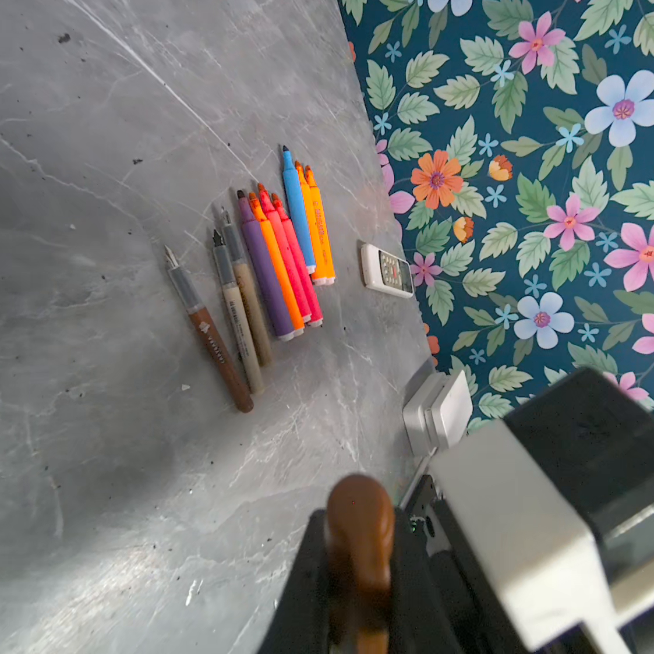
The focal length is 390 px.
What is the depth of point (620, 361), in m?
0.60
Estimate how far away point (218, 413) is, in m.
0.28
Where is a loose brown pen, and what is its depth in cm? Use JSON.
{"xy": [213, 343], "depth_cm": 27.3}
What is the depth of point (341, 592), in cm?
7.3
